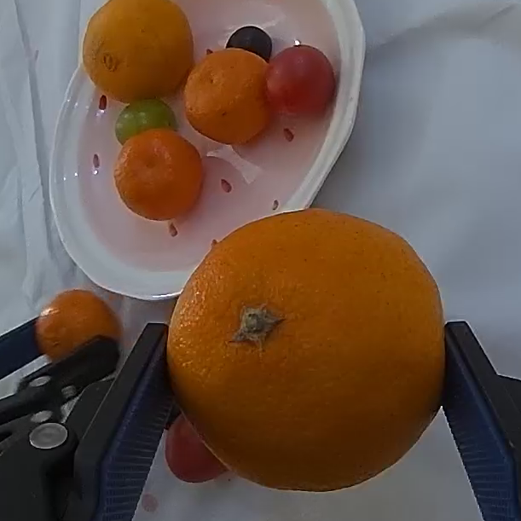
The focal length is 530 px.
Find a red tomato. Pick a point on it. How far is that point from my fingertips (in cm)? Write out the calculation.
Where the fingertips would meet: pixel (311, 343), depth ≈ 12.9 cm
Red tomato: pixel (301, 83), depth ≈ 21.7 cm
Forward = object depth - fingertip depth = 21.7 - 12.9 = 8.8 cm
Right of the fingertips ≈ -0.4 cm
Down from the fingertips ≈ -8.4 cm
Total distance = √(forward² + right² + down²) = √(8.8² + (-0.4)² + (-8.4)²) = 12.2 cm
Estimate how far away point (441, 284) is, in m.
0.183
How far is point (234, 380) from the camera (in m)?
0.091
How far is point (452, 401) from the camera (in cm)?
9.4
